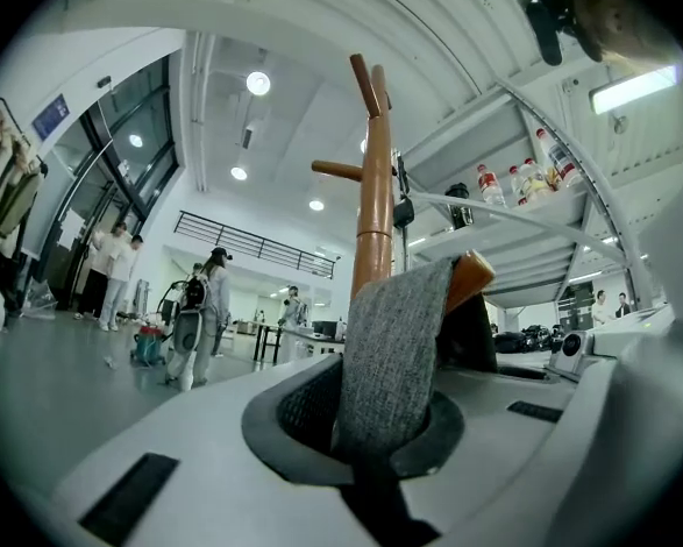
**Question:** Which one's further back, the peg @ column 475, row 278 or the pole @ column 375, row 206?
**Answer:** The pole

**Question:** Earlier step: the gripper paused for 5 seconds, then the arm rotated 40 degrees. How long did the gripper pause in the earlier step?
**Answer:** 5 seconds

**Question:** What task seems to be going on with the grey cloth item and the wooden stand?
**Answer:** A grey cloth item seems to be getting hung on or taken off a wooden rack.

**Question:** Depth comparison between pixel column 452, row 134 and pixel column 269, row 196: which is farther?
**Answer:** Pixel column 269, row 196

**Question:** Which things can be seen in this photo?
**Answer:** A wooden stand with pegs, a grey cloth item, shelves with bottles, several people, a railing, glass doors and ceiling lights.

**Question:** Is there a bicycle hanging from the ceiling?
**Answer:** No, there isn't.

